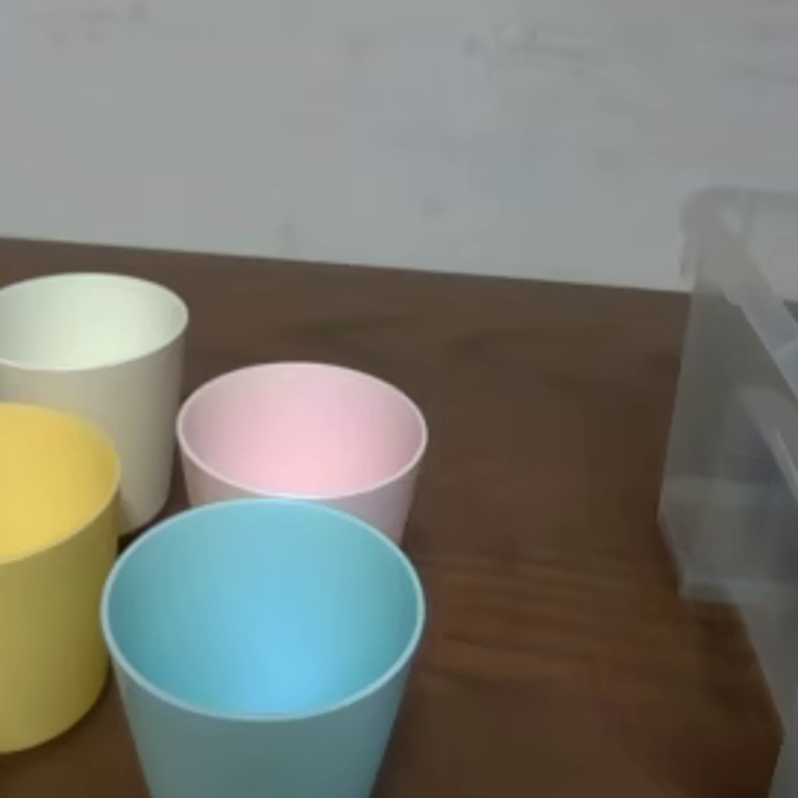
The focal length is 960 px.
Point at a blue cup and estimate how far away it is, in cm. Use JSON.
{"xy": [262, 594], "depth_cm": 27.2}
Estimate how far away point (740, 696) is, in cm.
32.9
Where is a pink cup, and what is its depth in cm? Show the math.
Location: (294, 429)
Edge pixels: (180, 420), (417, 461)
Size in the image = sqrt((417 - 180)^2 + (461 - 420)^2) = 241 px
Actual size ≈ 7.6 cm
Distance from the camera = focal length * actual size / size in the image = 960 * 7.6 / 241 = 30.3 cm
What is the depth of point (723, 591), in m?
0.368
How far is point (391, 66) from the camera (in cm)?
54.8
